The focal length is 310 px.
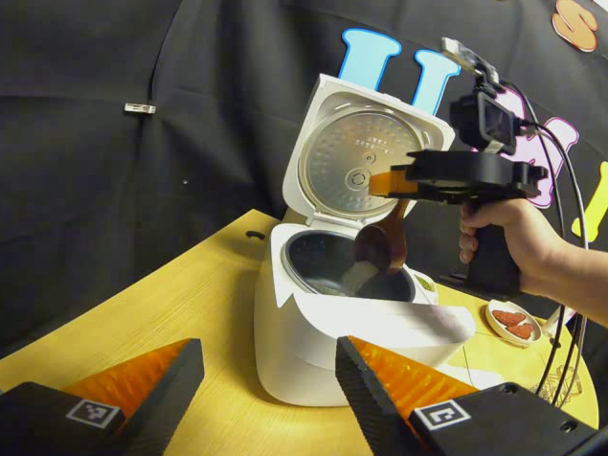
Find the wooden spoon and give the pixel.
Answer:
[381, 244]

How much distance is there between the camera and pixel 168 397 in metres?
0.091

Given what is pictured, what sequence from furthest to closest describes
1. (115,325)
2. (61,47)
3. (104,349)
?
(61,47), (115,325), (104,349)

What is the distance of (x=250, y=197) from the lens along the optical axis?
35.40 inches

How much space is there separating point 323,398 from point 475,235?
9.91 inches

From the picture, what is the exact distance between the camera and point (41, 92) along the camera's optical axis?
0.417 meters

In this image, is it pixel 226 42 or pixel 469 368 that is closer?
pixel 469 368

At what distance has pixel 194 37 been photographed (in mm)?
695

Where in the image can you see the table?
(216, 438)

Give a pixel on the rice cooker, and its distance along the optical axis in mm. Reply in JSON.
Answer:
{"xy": [340, 305], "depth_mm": 267}

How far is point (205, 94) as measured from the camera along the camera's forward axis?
0.772 meters

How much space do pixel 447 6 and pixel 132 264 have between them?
1.382m

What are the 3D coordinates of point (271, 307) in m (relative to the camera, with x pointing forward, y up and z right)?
(0.329, -0.100, -0.034)

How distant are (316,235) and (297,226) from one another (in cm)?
3.4

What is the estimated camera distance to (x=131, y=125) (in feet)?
2.352

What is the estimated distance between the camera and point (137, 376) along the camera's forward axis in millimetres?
96

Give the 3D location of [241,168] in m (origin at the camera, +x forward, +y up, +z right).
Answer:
(0.866, 0.199, -0.181)

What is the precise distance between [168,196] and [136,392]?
2.939 feet

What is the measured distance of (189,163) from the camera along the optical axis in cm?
85.5

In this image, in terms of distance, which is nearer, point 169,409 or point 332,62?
point 169,409
